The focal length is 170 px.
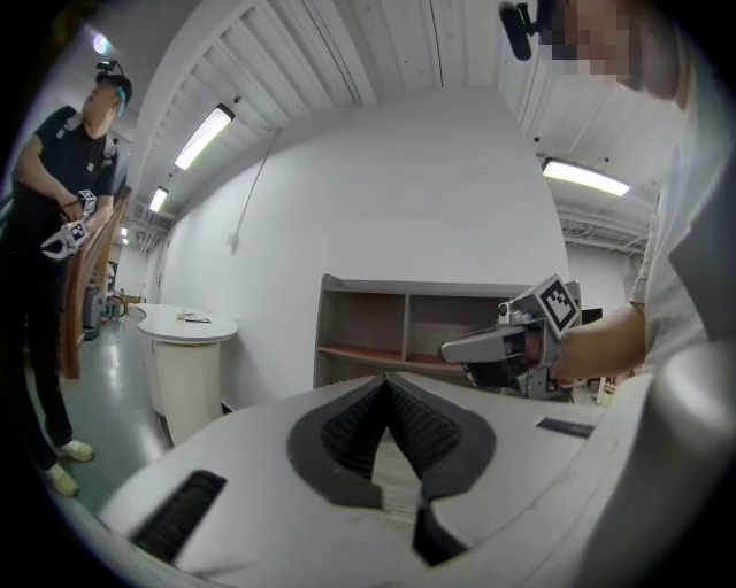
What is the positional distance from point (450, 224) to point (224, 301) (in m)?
1.47

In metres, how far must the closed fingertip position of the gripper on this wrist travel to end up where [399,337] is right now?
0.53

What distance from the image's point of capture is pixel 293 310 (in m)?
0.81

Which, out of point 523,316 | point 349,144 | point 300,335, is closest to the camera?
point 523,316

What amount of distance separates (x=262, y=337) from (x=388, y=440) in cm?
80.7

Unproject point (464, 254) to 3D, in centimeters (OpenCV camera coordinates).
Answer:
(34.0, -13.6, 62.3)

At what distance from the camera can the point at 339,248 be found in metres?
0.79

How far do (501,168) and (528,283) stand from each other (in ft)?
1.85

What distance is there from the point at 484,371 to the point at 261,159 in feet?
6.81

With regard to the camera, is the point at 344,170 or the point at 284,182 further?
the point at 284,182

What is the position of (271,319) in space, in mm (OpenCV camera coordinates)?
(-560, 165, 845)

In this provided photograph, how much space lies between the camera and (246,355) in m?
0.87

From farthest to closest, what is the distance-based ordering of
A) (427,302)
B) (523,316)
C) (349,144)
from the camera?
(349,144)
(427,302)
(523,316)

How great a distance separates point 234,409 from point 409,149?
1.95 m

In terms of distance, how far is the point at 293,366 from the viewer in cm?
76.1

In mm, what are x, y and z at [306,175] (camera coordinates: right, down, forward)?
(-450, -742, 959)

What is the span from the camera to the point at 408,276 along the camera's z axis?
26.48 inches

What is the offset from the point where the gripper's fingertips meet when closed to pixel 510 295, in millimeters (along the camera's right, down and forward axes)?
(382, -35, 323)

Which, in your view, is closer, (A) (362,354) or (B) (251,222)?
(A) (362,354)

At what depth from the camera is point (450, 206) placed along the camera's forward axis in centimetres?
66.6

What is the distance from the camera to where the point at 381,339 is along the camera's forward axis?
64.1cm

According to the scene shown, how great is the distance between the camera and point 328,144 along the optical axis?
96.3cm

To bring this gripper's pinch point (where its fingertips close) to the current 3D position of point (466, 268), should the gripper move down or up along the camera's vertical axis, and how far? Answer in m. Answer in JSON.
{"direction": "up", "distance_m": 0.134}

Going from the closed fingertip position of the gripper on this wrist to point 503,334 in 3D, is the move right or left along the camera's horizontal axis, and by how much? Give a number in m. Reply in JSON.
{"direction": "right", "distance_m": 0.142}

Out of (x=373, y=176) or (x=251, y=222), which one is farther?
(x=251, y=222)

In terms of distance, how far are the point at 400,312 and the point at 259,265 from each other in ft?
2.93

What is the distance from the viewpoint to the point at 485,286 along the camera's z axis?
1.875 feet
